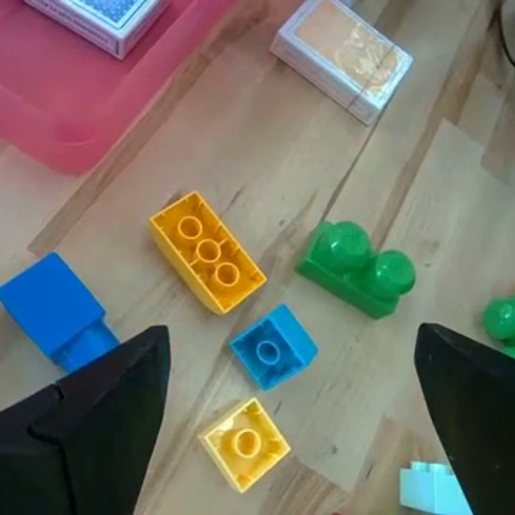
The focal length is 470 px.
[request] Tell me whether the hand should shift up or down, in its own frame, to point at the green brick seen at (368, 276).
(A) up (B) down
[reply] B
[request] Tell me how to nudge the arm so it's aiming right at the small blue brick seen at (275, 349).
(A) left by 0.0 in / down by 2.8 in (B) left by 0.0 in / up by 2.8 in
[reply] A
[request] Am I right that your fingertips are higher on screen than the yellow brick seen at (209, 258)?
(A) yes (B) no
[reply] B
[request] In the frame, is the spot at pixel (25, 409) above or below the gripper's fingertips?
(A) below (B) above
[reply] A
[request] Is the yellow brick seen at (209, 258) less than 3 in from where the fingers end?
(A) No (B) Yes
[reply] A
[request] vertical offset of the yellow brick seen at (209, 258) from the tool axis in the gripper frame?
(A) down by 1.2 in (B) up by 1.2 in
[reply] A
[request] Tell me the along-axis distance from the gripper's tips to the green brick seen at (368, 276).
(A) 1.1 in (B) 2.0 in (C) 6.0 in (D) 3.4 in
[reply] C
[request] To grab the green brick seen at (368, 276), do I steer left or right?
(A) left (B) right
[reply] B
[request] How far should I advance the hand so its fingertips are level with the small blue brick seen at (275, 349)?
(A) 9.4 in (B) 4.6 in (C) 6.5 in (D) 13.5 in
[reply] B
